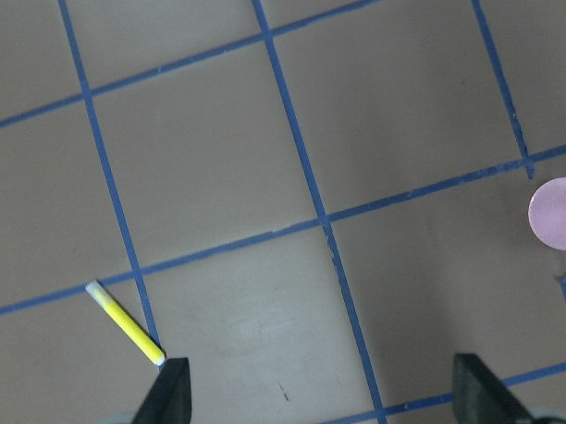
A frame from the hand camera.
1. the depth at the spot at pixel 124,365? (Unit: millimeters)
It's roughly 530 millimetres from the lens.
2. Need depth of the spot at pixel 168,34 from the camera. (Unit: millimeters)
Roughly 520 millimetres from the viewpoint.
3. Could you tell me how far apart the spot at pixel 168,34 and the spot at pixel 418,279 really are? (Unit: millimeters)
419 millimetres or so.
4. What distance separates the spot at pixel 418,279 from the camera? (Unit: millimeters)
Somewhere near 498 millimetres.
